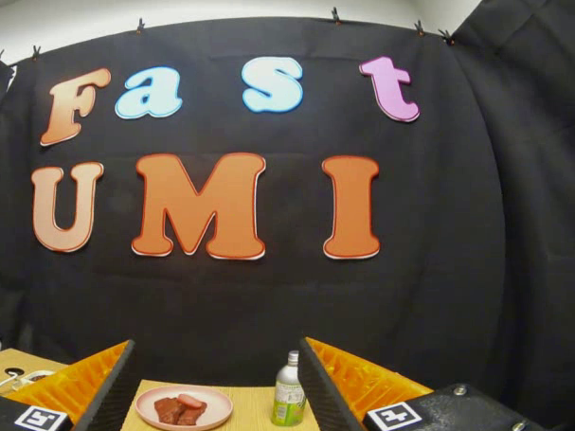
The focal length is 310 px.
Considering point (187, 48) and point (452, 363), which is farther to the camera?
point (187, 48)

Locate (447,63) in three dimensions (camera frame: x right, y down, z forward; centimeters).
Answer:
(68.5, -67.5, 98.7)

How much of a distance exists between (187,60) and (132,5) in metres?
0.905

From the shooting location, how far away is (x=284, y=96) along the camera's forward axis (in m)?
0.930

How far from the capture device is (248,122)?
89.8 centimetres

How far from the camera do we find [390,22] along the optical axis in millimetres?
1340

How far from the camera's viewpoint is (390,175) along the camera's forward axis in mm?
895

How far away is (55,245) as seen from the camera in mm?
791

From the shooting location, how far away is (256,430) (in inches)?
17.89

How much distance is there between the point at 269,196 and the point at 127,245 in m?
0.438

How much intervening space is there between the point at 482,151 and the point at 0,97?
1977mm

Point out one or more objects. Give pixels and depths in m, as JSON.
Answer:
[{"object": "small bottle", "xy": [287, 389], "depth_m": 0.477}, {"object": "pink plate", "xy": [213, 406], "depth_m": 0.532}]

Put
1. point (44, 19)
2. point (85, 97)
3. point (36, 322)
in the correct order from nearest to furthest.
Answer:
point (36, 322)
point (85, 97)
point (44, 19)

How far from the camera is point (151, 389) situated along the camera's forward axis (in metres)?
0.544

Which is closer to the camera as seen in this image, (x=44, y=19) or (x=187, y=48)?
(x=187, y=48)

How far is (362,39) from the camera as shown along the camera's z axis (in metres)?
1.027

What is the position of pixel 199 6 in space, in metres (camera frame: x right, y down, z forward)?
(-0.380, -1.264, 1.228)

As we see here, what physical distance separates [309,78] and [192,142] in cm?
46.4
